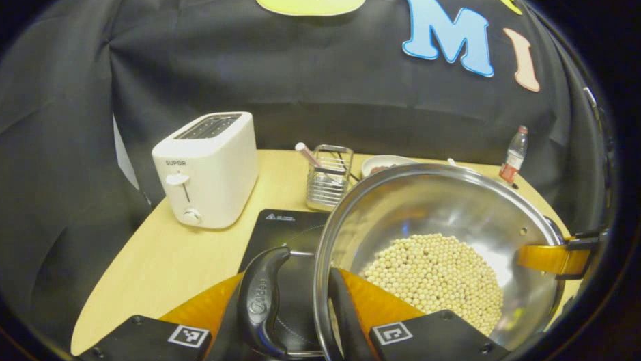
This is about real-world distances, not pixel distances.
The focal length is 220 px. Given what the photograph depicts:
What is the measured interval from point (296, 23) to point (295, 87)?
212 mm

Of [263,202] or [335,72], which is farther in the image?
[335,72]

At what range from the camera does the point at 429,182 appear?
22.9cm

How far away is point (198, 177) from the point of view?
0.295 metres

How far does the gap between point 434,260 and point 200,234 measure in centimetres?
38.5

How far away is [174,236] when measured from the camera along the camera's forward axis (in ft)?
1.105

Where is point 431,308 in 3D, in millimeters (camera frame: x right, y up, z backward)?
(116, -140, -159)

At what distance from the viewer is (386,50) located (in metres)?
0.487

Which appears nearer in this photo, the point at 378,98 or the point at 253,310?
the point at 253,310

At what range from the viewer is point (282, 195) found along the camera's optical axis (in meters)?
0.477

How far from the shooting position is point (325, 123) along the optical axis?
0.611 m

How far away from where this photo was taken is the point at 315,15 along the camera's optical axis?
41.9 centimetres

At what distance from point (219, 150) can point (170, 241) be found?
0.227 metres

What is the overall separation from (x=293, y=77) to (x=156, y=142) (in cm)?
52.7

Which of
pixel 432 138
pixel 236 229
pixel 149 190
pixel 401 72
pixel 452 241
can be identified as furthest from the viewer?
pixel 149 190

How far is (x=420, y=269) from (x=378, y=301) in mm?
134

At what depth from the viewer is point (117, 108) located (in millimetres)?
473

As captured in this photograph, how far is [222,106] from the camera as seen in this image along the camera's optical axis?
55.4cm

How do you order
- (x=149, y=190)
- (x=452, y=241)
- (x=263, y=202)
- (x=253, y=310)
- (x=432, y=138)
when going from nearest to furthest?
(x=253, y=310) → (x=452, y=241) → (x=263, y=202) → (x=432, y=138) → (x=149, y=190)

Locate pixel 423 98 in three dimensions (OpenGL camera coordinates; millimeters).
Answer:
(318, 271, -562)

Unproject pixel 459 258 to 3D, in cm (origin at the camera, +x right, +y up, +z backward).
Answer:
(17.1, -10.3, -20.9)

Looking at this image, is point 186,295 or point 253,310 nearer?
point 253,310

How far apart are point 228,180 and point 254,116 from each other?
32.5 cm
